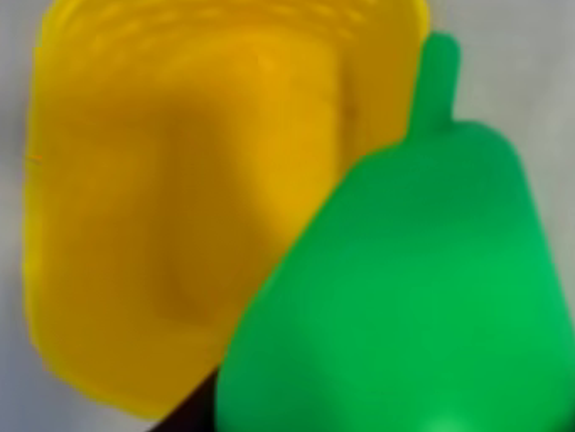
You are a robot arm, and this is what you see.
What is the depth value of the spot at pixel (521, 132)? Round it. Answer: about 39 centimetres
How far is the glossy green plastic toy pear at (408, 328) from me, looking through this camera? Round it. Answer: about 9 centimetres
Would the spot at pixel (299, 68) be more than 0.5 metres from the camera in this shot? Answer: no
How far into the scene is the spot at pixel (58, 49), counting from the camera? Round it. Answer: about 30 centimetres
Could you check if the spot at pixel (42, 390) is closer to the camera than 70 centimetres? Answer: yes
